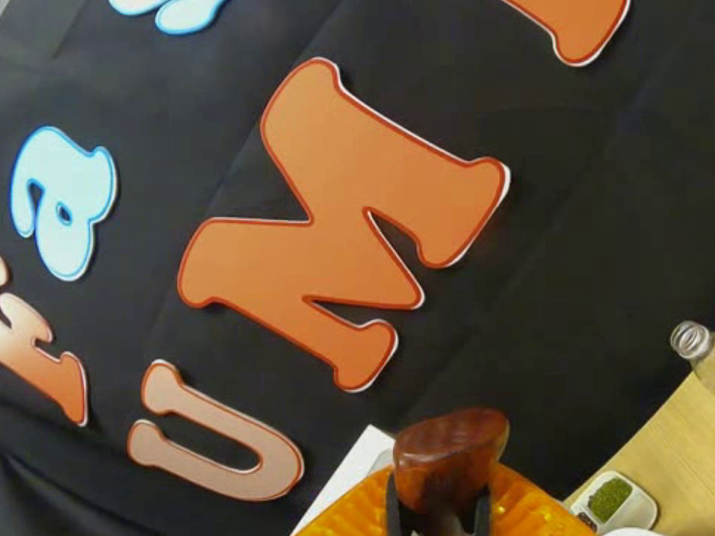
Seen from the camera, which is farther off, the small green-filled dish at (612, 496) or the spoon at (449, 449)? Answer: small green-filled dish
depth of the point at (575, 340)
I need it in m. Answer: 0.564
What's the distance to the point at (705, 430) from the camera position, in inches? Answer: 17.6
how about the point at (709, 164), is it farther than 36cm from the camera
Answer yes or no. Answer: yes
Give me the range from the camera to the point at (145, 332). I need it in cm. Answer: 64.3
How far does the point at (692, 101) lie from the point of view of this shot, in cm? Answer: 45.6
